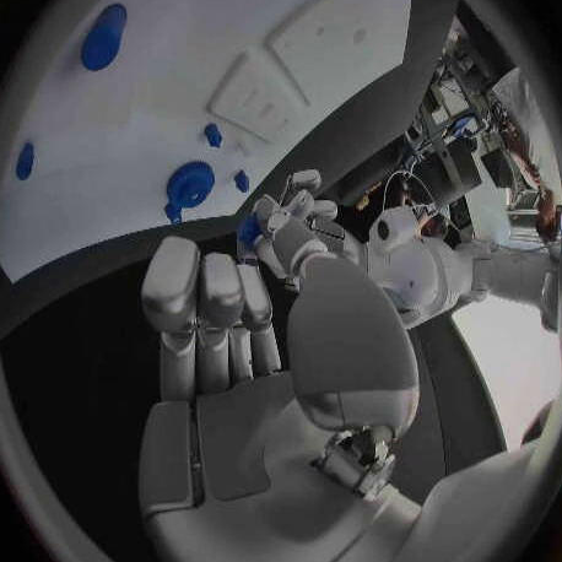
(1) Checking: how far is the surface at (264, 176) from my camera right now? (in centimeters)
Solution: 27.5 cm from the camera.
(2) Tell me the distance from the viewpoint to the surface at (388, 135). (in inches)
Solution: The camera is 14.7 in from the surface at (388, 135).
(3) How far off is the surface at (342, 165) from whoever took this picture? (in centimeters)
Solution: It's roughly 45.8 cm from the lens.
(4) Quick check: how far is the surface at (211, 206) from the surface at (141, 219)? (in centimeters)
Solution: My estimate is 12.0 cm.
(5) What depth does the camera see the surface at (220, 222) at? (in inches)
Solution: Looks like 13.9 in.
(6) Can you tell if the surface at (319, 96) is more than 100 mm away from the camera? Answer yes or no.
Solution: Yes.
